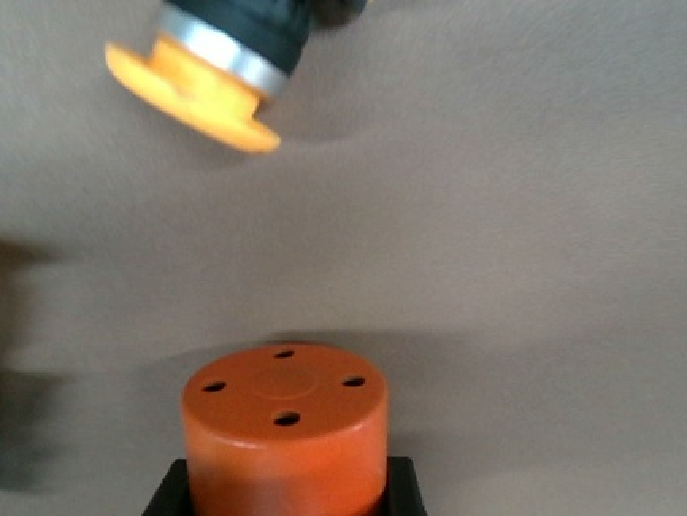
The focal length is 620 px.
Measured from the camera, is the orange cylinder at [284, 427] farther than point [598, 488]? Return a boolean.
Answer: False
